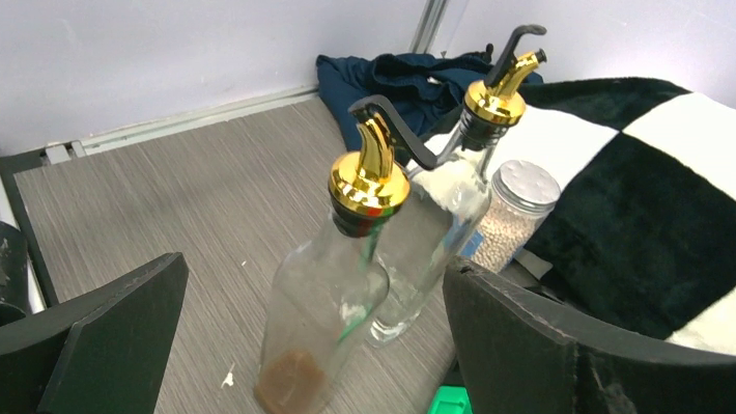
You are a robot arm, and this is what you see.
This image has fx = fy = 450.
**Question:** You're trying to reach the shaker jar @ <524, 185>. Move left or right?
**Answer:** Right

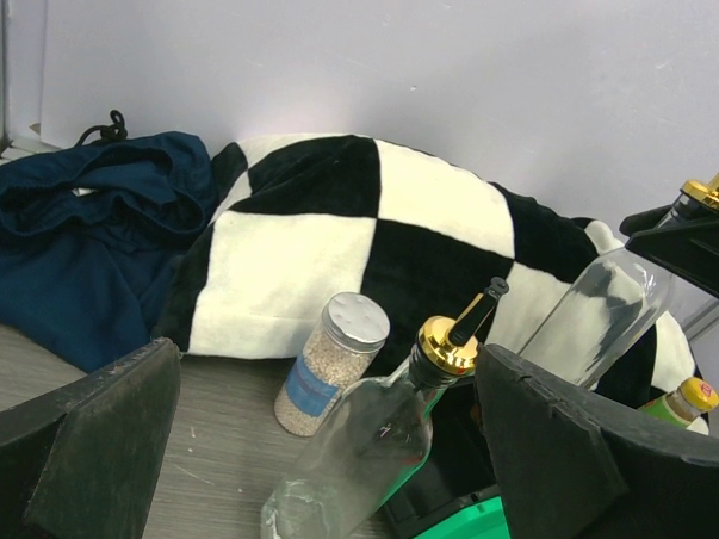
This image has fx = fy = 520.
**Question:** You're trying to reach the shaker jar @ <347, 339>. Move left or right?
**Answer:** Right

